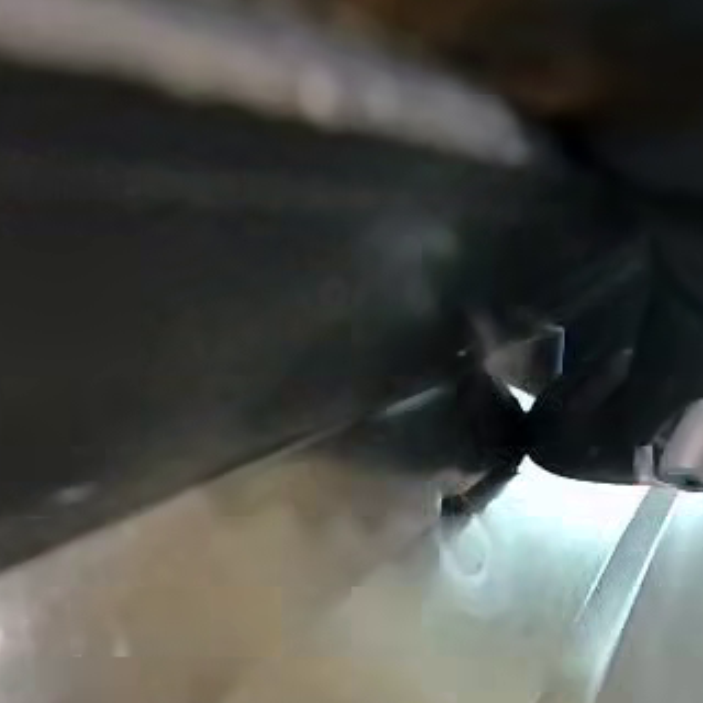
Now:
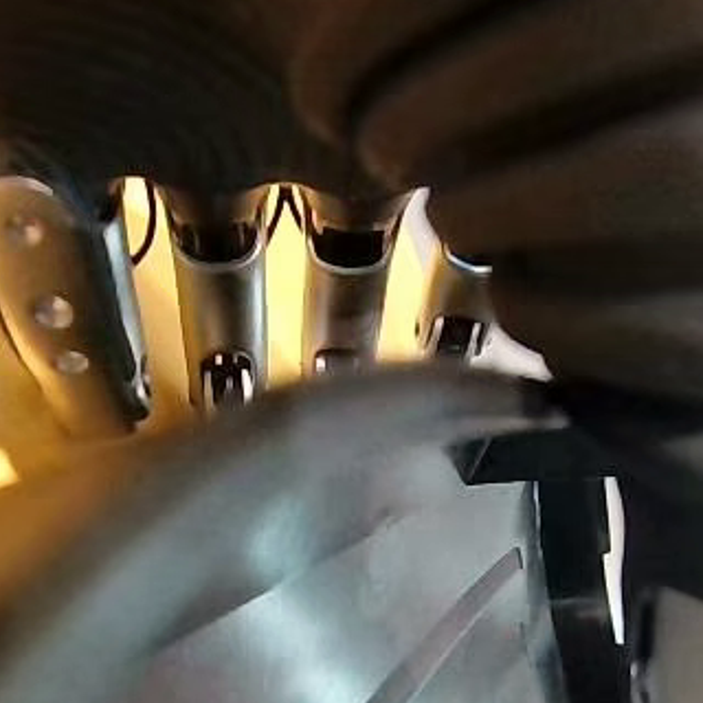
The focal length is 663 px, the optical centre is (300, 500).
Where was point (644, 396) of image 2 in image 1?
on the gripper
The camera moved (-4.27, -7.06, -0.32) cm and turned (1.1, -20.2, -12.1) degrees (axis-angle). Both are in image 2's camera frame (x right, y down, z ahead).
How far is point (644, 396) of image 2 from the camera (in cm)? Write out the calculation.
Same point in image 1: it moves with the camera, so can't triangulate
Depth by eye ≈ 6.0 cm
